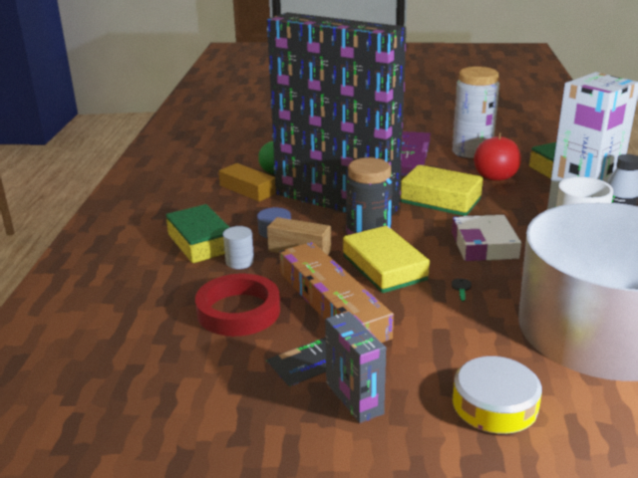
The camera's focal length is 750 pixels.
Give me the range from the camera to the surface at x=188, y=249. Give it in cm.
102.9
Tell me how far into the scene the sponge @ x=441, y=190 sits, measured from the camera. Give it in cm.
114.1
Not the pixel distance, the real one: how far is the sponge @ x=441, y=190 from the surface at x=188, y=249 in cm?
38.9
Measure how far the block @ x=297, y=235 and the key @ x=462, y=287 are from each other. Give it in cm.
23.1
